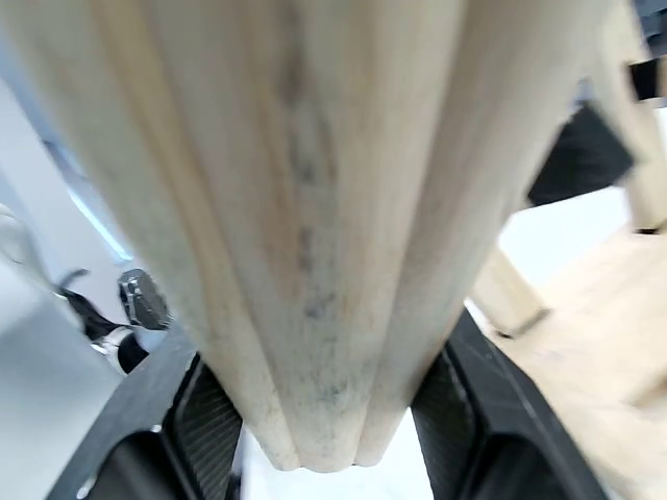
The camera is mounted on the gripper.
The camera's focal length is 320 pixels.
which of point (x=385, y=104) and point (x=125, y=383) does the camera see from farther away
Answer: point (x=125, y=383)
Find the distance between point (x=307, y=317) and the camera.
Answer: approximately 5.0 cm
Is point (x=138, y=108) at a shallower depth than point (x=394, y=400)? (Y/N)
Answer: Y
